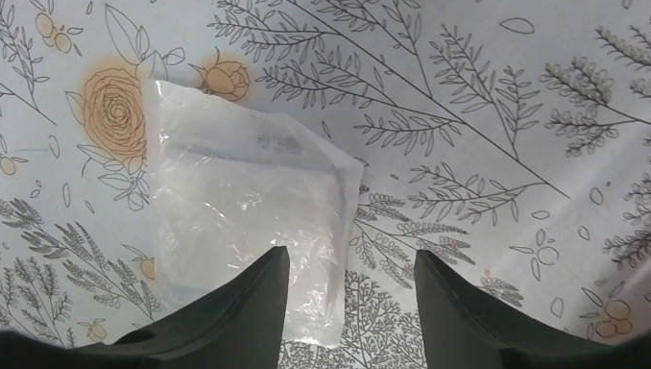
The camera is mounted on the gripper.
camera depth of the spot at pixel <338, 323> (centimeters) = 18.9
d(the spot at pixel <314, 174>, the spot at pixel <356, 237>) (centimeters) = 3.3
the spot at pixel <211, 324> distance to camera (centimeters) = 8.2
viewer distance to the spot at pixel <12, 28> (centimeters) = 19.9
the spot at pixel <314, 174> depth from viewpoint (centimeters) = 17.6
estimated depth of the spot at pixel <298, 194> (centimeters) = 18.0
